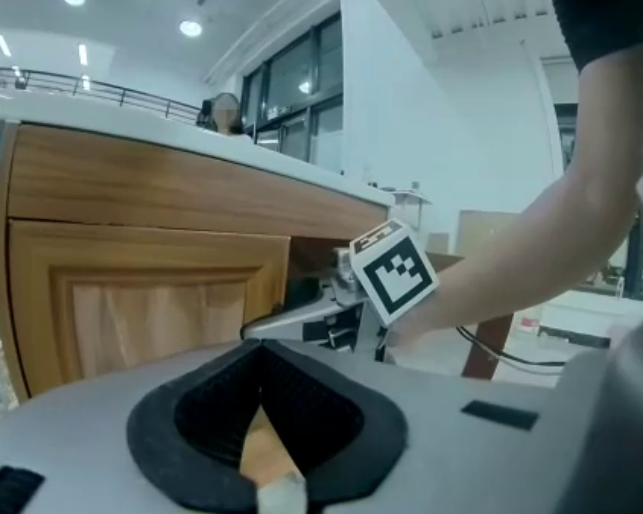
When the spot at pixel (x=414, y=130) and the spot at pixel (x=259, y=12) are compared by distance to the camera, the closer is the spot at pixel (x=414, y=130).
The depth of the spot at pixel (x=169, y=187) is 16.3 cm.
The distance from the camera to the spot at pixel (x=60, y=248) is 10.3 cm.
